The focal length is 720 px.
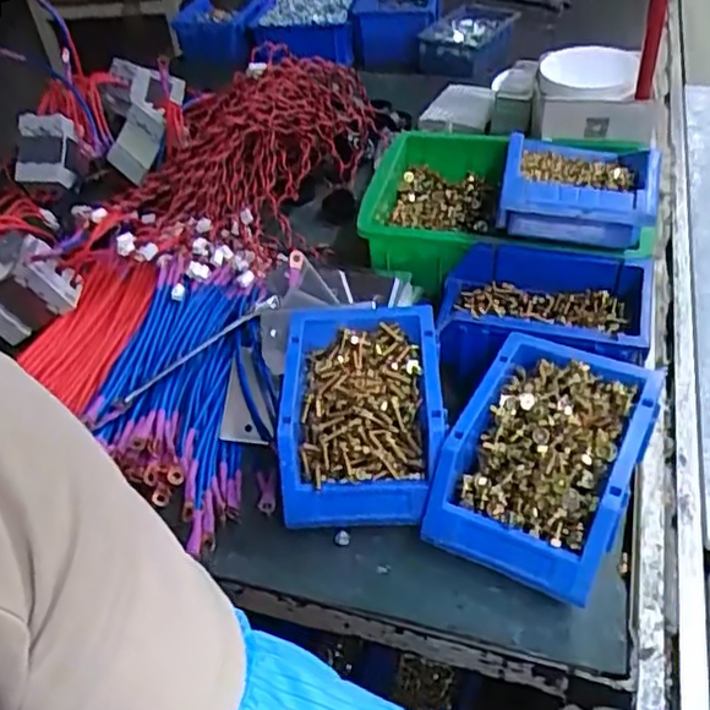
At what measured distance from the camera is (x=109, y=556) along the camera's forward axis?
0.249 meters

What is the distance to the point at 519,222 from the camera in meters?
0.557

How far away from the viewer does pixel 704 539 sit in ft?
1.611

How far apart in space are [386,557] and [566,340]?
19.2 cm

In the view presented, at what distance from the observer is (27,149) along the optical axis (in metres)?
0.796

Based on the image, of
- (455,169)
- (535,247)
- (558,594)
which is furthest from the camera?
(455,169)

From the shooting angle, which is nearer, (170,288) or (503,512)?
(503,512)

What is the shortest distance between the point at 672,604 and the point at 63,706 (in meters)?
0.374

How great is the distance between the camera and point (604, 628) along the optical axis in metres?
0.430

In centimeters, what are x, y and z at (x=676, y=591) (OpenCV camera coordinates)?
(20.6, 15.2, 46.5)

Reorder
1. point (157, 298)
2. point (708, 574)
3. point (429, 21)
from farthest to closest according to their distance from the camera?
point (429, 21)
point (157, 298)
point (708, 574)

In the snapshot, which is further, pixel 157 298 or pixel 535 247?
pixel 157 298

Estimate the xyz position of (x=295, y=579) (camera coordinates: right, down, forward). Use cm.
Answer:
(-3.9, 14.6, 47.2)

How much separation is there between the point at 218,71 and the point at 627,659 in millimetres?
827

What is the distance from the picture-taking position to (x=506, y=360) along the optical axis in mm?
494

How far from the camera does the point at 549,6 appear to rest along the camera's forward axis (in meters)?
1.060

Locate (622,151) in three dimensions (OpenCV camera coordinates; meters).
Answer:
(0.237, -0.180, 0.641)

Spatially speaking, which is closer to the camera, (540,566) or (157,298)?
(540,566)

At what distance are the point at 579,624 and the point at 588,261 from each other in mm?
273

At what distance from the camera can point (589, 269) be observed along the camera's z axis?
0.568 meters

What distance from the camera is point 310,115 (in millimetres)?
719

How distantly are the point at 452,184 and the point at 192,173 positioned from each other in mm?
250

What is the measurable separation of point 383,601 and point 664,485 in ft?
0.724
